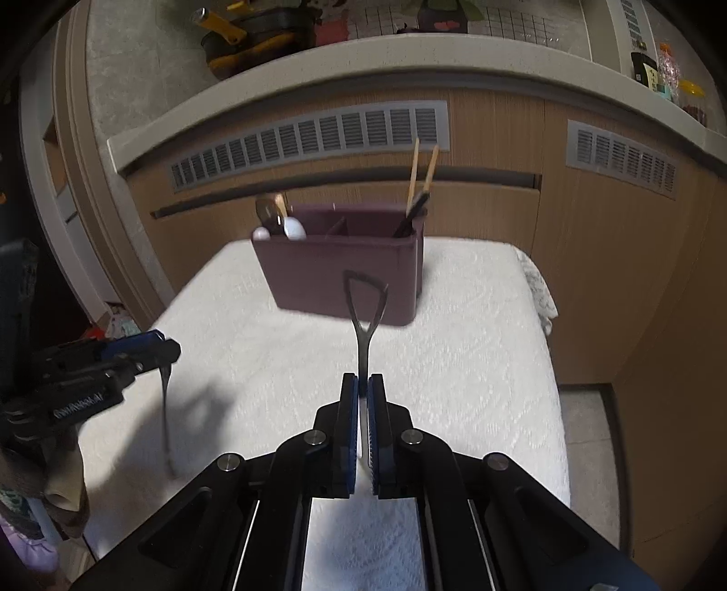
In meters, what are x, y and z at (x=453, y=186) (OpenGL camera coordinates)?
(0.142, 0.191, -0.391)

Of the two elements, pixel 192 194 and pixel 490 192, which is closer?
pixel 490 192

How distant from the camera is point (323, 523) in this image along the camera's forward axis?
15.6 cm

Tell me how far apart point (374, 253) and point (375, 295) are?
0.05m

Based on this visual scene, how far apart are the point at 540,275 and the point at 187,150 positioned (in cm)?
72.3

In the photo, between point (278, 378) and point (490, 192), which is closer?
point (278, 378)

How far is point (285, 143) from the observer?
40.0 centimetres

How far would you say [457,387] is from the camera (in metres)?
0.23

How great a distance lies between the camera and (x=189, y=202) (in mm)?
523

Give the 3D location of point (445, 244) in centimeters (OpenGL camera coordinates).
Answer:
(13.3, 10.2, -42.5)

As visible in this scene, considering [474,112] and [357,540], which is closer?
[357,540]

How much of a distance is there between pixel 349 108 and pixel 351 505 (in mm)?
478

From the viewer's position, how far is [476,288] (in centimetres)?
33.2

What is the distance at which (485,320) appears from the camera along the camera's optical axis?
0.950ft

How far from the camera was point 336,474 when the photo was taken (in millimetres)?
67

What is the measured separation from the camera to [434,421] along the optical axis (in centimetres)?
21.2

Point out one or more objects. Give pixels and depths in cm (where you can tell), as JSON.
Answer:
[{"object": "maroon caddy", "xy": [336, 277], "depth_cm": 28.1}, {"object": "metal utensil", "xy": [365, 314]}]

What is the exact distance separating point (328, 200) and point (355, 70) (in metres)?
0.23
